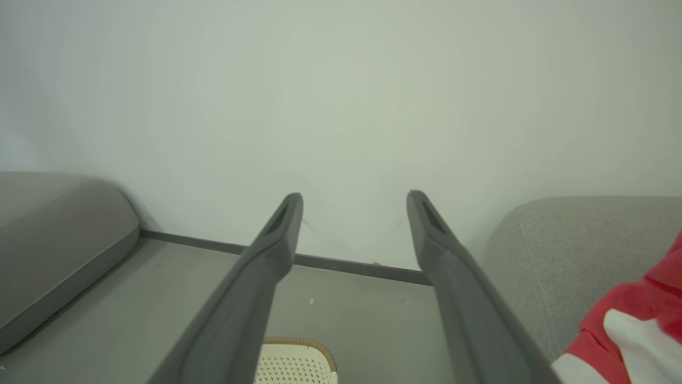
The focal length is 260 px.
(1) What is the depth value of the spot at pixel (411, 164)? A rough figure will do.
Solution: roughly 50cm
(2) Can you tell me which is farther away, the spot at pixel (627, 247) or the spot at pixel (116, 328)?
Solution: the spot at pixel (116, 328)
(3) What's the camera's distance to the spot at pixel (92, 170)? A rough figure will do.
Solution: roughly 95cm
(4) I want the one farther from the camera, the spot at pixel (98, 288) or the spot at pixel (131, 116).
Solution: the spot at pixel (98, 288)
(5) So how far is the spot at pixel (411, 164) from the spot at pixel (131, 116)? A rough figure will do.
Solution: roughly 76cm
(6) how far away is the spot at pixel (525, 299) from the camera in this shot
A rough figure will do.
Solution: roughly 29cm
(7) What's the as-the-crow-flies distance from the spot at pixel (92, 170) to the spot at pixel (525, 299)? A rough figure will do.
Solution: roughly 134cm
(8) How far off is the spot at pixel (98, 288) from the spot at pixel (116, 328)? A rough figure will do.
Solution: roughly 25cm
